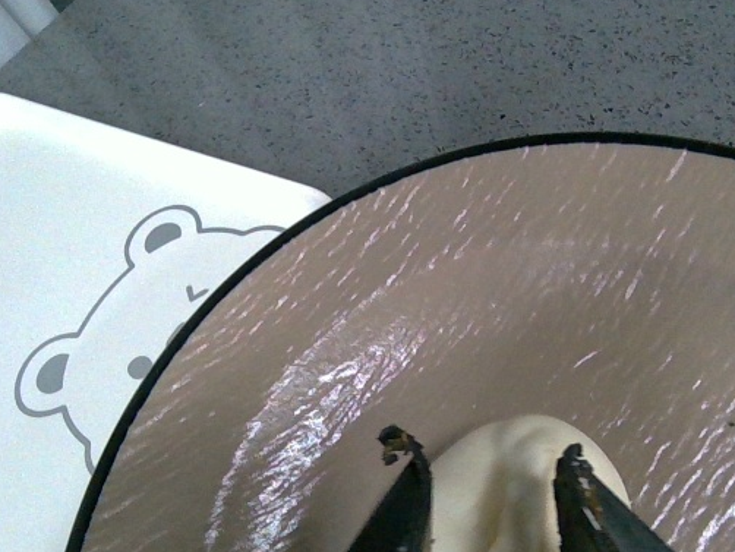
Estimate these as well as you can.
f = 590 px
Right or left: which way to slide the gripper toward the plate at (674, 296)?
Right.
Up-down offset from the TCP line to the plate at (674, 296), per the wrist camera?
Up: 0.007 m.
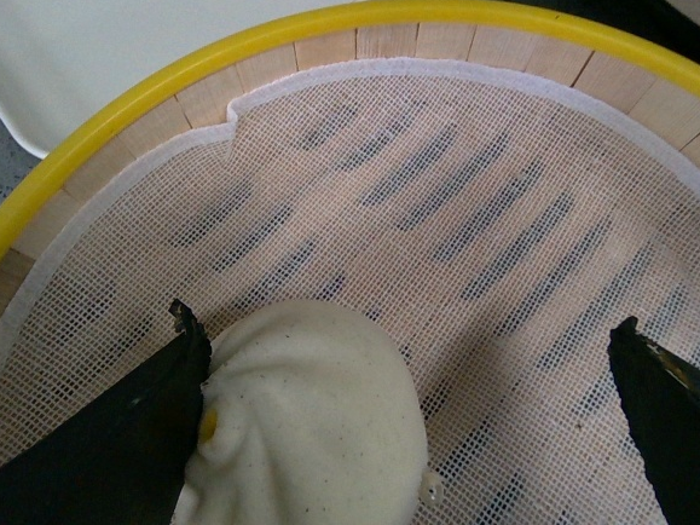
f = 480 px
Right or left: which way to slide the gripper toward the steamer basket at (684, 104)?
Right.
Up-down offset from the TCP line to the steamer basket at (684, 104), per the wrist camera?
Up: 0.038 m.
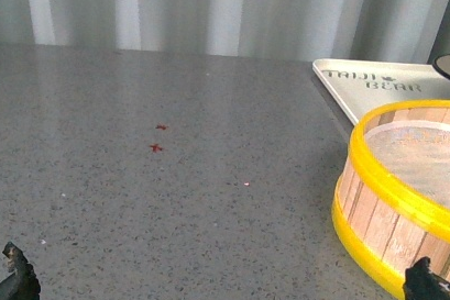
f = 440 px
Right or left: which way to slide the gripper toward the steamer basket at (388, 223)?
Right.
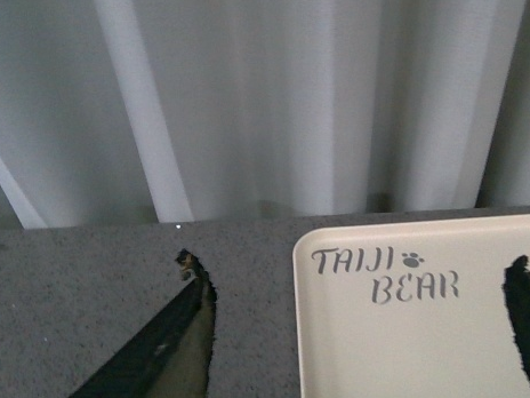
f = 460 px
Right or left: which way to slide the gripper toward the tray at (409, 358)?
Right.
